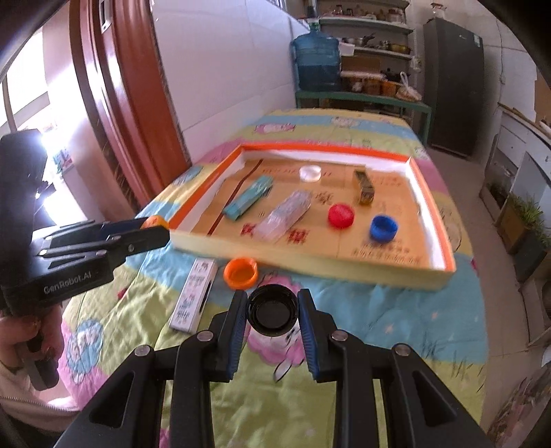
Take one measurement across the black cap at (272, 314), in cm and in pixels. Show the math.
True size ≈ 3.1 cm
Edges: (272, 283), (272, 337)
Apparent size = 337 - 283 = 54 px
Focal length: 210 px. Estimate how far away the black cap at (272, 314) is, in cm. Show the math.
Distance = focal length * true size / apparent size = 210 * 3.1 / 54 = 12.1 cm
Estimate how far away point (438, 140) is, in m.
1.46
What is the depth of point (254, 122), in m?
0.58
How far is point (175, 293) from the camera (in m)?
0.19
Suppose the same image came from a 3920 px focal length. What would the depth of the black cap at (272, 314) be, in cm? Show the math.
Distance = focal length * true size / apparent size = 3920 * 3.1 / 54 = 225.0 cm
